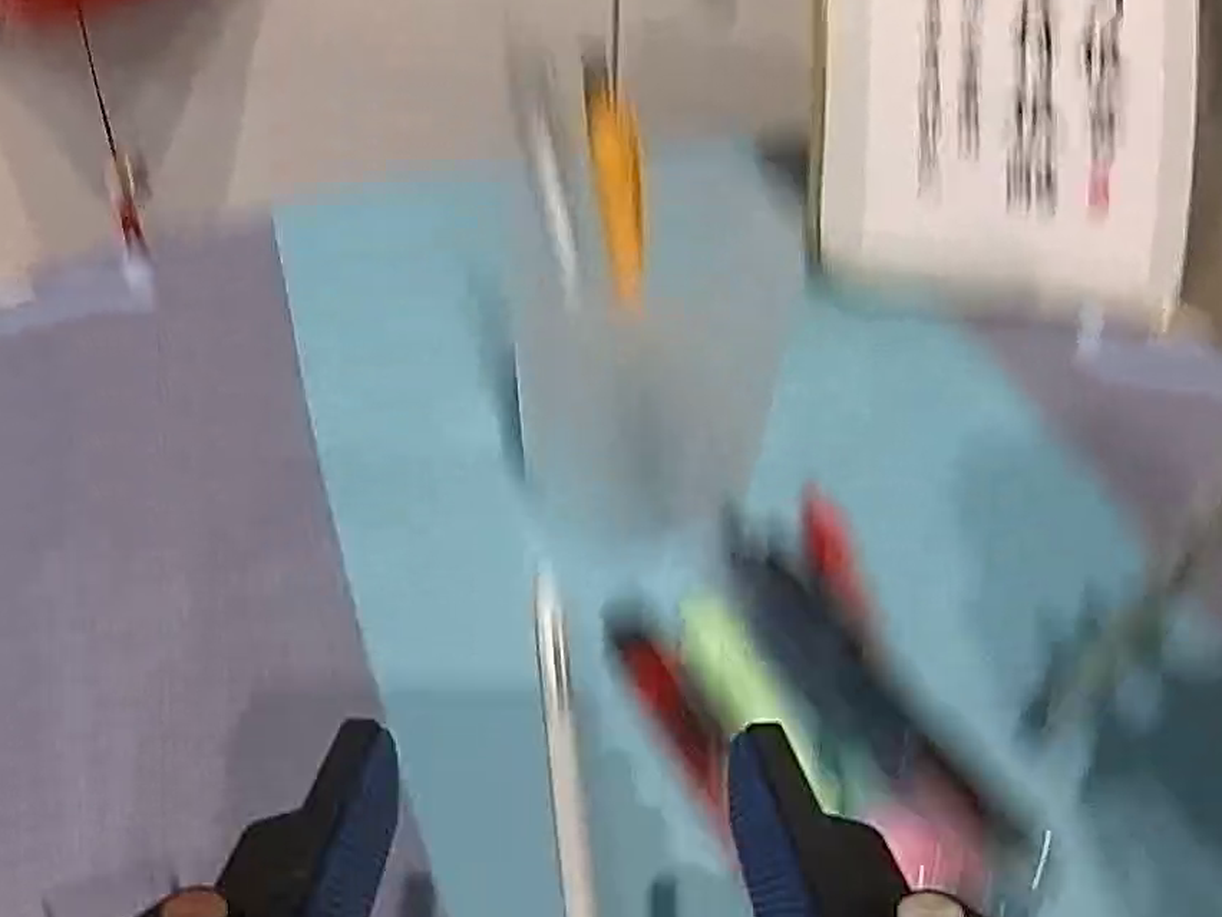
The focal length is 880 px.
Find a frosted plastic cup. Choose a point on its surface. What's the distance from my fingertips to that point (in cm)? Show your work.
Where the fingertips would meet: pixel (572, 751), depth ≈ 13.1 cm
Frosted plastic cup: pixel (644, 405), depth ≈ 21.2 cm
Forward = object depth - fingertip depth = 21.2 - 13.1 = 8.1 cm
Right of the fingertips ≈ 1.7 cm
Down from the fingertips ≈ -6.3 cm
Straight-line distance = √(forward² + right² + down²) = √(8.1² + 1.7² + (-6.3)²) = 10.4 cm
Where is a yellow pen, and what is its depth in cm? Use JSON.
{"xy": [613, 138], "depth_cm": 21.7}
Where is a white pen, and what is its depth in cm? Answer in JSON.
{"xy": [572, 838], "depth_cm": 20.2}
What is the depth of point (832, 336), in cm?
33.0
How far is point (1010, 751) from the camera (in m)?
0.215
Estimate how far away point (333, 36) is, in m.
0.510
